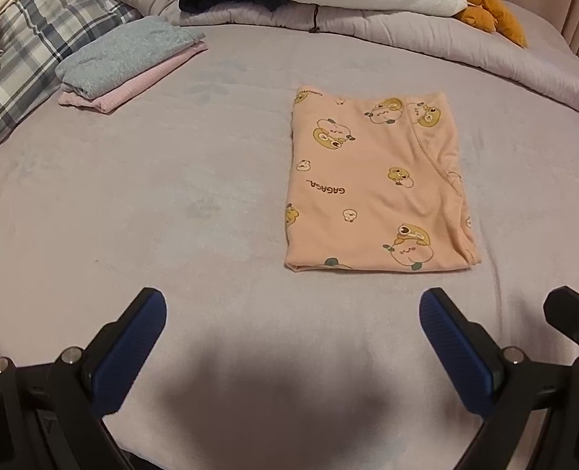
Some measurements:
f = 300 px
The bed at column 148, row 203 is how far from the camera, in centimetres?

Approx. 29.4 cm.

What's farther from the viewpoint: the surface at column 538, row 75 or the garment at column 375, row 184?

The surface at column 538, row 75.

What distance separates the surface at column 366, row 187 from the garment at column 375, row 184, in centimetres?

Approx. 0.9 cm.

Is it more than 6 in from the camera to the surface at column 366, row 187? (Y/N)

Y.

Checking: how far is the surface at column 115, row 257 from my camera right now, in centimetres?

Approx. 25.7 cm.

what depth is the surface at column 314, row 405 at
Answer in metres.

Approx. 0.192 m.

